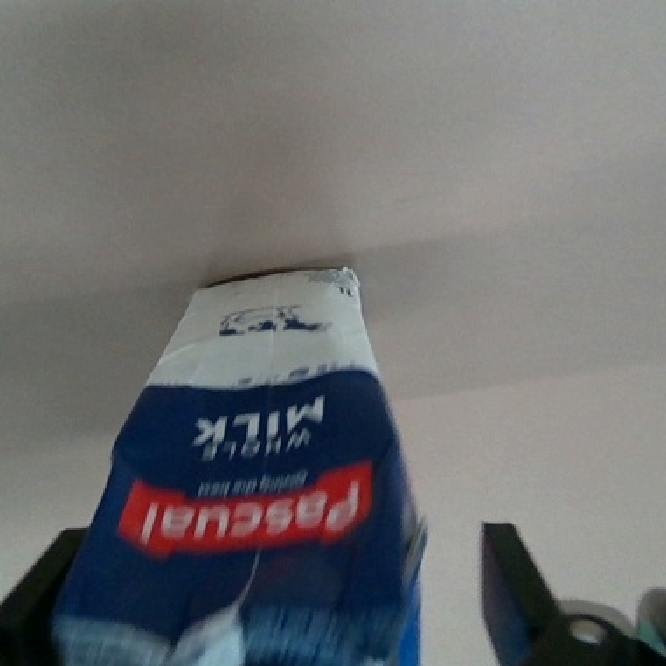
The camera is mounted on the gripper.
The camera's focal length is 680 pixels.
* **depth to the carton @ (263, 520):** 13.2 centimeters
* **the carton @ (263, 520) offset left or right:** 0.3 centimeters to the left
